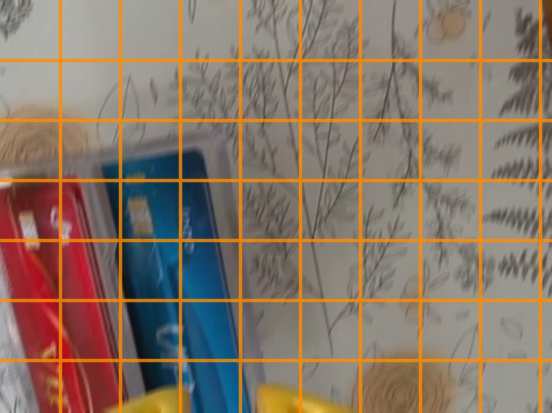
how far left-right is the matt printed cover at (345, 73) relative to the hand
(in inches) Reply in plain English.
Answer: 1.9in to the right to line up with the matt printed cover at (345, 73).
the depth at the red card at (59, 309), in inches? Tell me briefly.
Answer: Maybe 6.1in.
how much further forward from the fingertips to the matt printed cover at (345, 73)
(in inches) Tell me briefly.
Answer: I'd say 5.0in.
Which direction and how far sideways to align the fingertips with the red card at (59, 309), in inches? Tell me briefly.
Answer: 1.9in to the left, roughly.
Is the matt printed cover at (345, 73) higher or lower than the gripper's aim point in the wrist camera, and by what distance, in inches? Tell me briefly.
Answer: A correction of 1.5in up.
